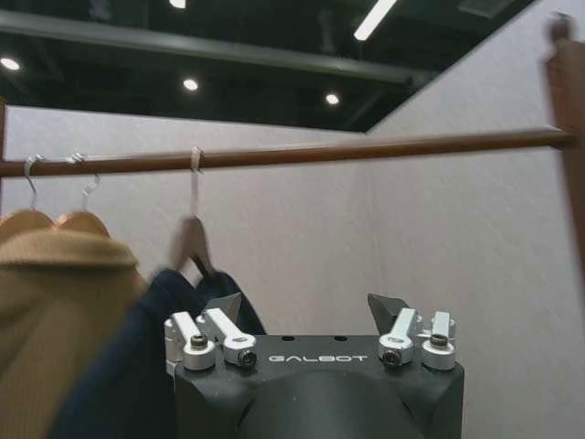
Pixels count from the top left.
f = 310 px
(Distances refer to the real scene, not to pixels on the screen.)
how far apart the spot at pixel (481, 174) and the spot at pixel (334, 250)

0.56 m

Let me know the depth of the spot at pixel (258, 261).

1.34 m

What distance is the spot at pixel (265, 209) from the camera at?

1.23 m

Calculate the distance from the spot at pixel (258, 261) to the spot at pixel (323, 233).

0.31 m

